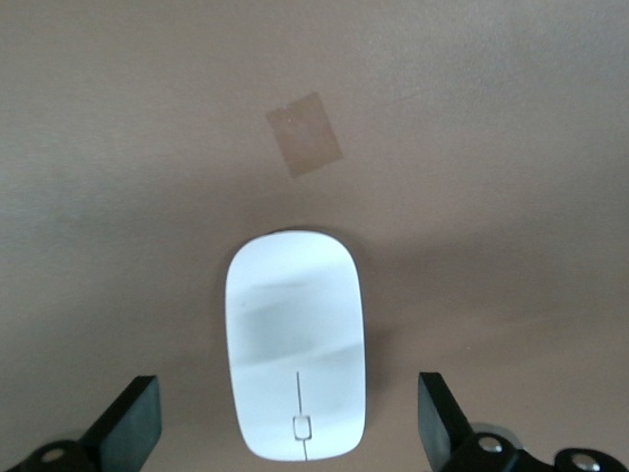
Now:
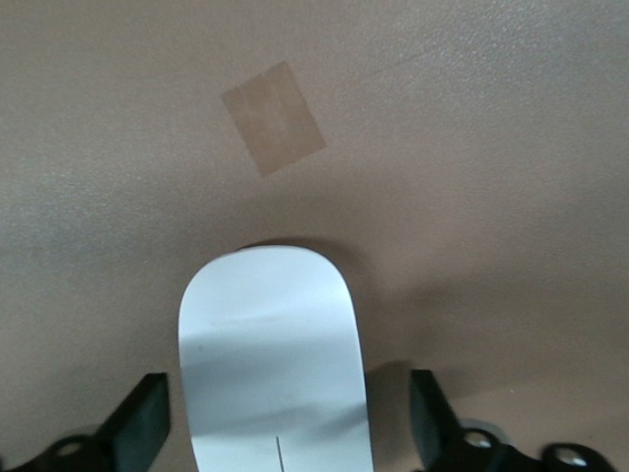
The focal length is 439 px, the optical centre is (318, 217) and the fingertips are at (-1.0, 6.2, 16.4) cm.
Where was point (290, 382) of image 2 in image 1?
[309, 329]
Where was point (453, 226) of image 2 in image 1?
[433, 222]
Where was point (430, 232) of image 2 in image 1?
[416, 226]
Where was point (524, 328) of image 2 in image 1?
[481, 298]
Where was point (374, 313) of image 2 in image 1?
[373, 283]
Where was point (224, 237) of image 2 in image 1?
[259, 223]
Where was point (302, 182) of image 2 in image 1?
[322, 184]
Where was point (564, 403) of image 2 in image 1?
[507, 353]
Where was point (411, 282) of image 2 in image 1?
[400, 262]
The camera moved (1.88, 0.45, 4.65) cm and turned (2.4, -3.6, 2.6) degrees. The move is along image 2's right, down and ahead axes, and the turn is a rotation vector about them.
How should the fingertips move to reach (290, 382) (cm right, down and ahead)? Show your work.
Match in image 1: (309, 329)
Lens distortion: small
Without the rotation = (309, 329) rotated by (-2.4, 3.6, -2.6) degrees = (342, 349)
Shift in x = 342 - 290 = 52 px
Pixels from centre = 342 - 318 = 24 px
Depth = (focal length · move right - pixels from centre · move ahead) / shift = (439 · 1.88 - 24 · 4.65) / 52 = (825.32 - 111.6) / 52 = 713.72 / 52 = 13.7 cm
Right of the camera = (x - centre x) · depth / focal length = (290 - 318) · 13.7 / 439 = -0.9 cm
Down from the camera = (y - centre y) · depth / focal length = (382 - 217) · 13.7 / 439 = 5.1 cm
From the fingertips = (right, down, depth) - fingertips = (-0.9, 5.1, 13.7) - (-1.0, 6.2, 16.4) = (0.1, -1.1, -2.7) cm
Is that point where the fingertips would close? maybe
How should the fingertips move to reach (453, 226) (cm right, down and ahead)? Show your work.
Match in image 1: (433, 222)
Lens distortion: small, but there's too little parallax to triangulate reliably
Depth by eye ≈ 14.5 cm
Right of the camera = (x - centre x) · depth / focal length = (453 - 318) · 14.5 / 439 = 4.5 cm
Down from the camera = (y - centre y) · depth / focal length = (226 - 217) · 14.5 / 439 = 0.3 cm
From the fingertips = (right, down, depth) - fingertips = (4.5, 0.3, 14.5) - (-1.0, 6.2, 16.4) = (5.5, -5.9, -1.9) cm
Is that point where the fingertips would close? no
